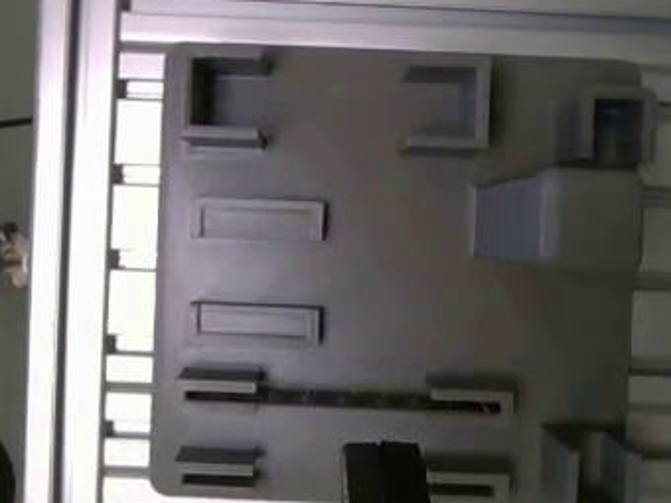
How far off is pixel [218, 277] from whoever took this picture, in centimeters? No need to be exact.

35 cm

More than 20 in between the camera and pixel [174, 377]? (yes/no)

no

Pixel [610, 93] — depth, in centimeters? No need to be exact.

32 cm

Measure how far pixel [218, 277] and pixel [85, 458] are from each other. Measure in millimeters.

107 mm

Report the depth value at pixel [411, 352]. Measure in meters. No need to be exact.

0.36 m

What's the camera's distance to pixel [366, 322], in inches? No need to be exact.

14 in

